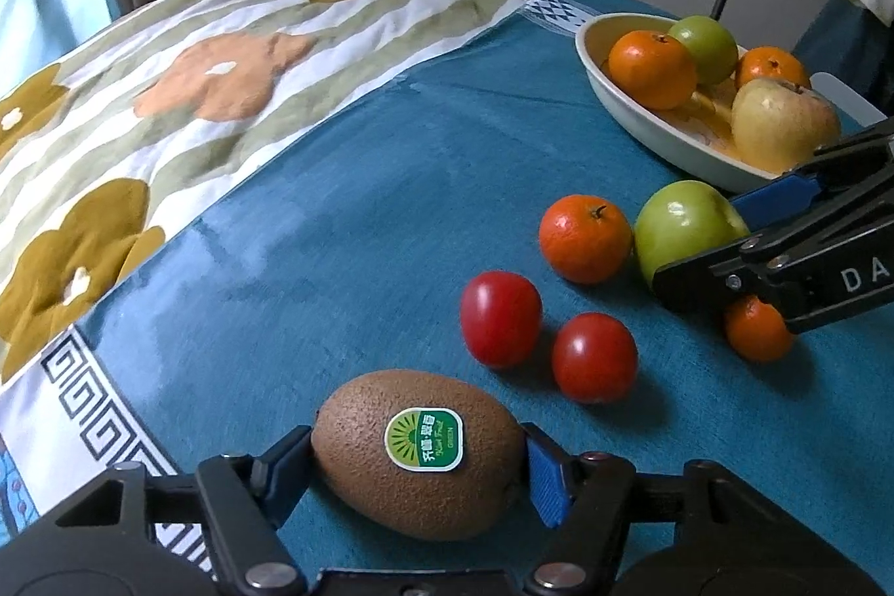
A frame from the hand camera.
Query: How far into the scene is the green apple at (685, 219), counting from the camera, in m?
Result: 0.159
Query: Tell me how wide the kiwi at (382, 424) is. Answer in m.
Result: 0.058
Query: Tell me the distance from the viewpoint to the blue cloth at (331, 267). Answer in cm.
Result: 20.5
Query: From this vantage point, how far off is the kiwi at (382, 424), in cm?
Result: 12.5
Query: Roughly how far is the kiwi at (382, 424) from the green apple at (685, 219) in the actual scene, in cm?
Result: 13.1
